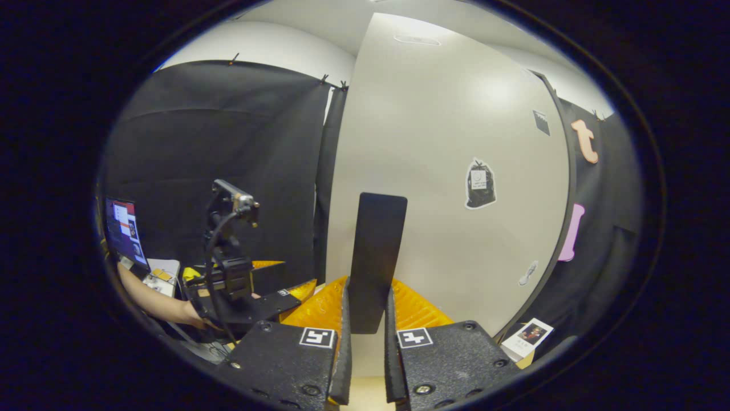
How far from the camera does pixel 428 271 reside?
16.6 centimetres

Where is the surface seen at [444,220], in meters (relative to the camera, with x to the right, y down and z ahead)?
(0.078, -0.004, 0.164)

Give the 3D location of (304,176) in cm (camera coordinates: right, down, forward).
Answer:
(-27.3, -25.6, 85.6)

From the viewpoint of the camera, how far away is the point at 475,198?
15.5 cm

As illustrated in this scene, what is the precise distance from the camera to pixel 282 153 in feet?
2.586

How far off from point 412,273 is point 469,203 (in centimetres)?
9.4

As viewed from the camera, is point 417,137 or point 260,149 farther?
point 260,149

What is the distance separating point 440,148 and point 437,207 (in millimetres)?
67

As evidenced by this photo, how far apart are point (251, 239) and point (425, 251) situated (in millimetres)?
831

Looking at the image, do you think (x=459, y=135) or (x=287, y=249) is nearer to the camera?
(x=459, y=135)

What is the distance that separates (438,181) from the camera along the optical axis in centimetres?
16.3

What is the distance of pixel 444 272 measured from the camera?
16.3cm

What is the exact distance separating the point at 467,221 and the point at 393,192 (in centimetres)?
7.8

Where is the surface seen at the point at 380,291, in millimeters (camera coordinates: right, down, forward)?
(14, 57, 131)

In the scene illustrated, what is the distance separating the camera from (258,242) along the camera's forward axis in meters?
0.792

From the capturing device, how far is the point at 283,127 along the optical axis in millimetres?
768

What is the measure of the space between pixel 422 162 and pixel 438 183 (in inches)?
1.05

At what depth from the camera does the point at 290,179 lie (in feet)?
2.700

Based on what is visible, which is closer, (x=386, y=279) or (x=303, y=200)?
(x=386, y=279)

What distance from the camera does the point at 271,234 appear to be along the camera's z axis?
82.6 centimetres

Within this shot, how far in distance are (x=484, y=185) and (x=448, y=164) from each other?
0.043 metres
